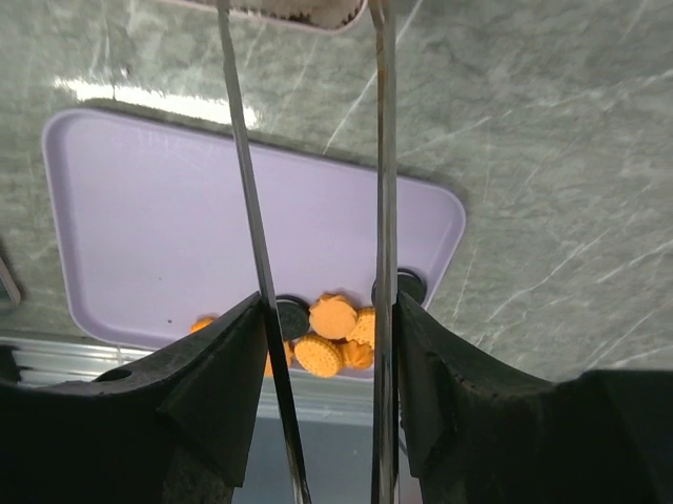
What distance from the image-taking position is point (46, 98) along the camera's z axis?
0.273 meters

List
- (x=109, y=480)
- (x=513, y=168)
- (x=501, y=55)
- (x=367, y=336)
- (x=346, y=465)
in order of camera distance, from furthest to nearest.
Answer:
(x=346, y=465)
(x=367, y=336)
(x=513, y=168)
(x=501, y=55)
(x=109, y=480)

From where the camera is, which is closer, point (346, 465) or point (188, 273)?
point (188, 273)

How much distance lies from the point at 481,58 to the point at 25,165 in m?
0.329

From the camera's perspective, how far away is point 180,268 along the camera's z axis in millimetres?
350

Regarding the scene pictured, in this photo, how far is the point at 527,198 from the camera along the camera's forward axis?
32.4 cm

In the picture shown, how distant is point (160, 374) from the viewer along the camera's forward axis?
0.076 meters

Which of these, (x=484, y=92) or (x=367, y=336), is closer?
(x=484, y=92)

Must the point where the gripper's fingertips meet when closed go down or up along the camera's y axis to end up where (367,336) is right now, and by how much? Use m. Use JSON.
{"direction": "down", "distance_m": 0.062}

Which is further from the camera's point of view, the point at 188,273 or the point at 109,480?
the point at 188,273

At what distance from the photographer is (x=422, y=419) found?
90 millimetres

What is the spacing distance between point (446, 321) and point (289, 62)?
266mm

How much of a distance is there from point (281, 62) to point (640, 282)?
36.4 cm

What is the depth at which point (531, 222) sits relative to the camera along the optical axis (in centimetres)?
33.5

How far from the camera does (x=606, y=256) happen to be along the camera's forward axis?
0.357 metres

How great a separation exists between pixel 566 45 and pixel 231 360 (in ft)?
0.929

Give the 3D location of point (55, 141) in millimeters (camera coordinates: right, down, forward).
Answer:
(-202, -76, 286)

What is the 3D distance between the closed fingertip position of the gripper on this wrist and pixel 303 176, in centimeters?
17.4

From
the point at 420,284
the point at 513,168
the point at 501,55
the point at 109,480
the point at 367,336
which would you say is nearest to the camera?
the point at 109,480

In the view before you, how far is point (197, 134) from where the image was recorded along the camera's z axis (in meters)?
0.284

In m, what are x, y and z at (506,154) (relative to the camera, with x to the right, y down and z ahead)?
(0.119, -0.070, 0.303)

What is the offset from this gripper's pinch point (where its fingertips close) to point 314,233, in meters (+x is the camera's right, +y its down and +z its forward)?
(-0.018, -0.031, 0.184)

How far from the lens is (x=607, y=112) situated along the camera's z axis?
28.7cm

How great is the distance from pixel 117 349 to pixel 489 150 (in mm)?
388

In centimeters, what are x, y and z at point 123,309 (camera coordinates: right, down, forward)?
(-20.2, 5.4, 37.5)

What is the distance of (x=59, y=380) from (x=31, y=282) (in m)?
0.132

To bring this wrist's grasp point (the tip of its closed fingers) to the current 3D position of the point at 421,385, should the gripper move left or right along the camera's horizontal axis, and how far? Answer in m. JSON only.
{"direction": "right", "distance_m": 0.022}
